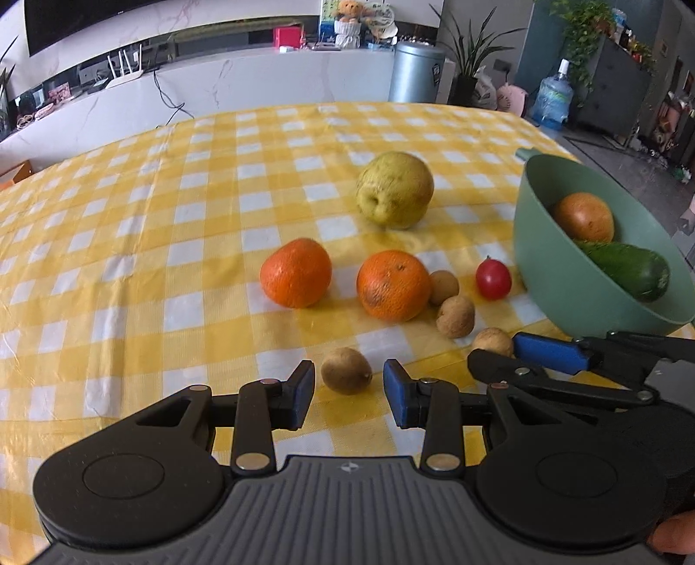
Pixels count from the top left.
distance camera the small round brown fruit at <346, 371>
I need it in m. 0.161 meters
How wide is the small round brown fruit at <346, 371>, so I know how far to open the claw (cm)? 2.5 centimeters
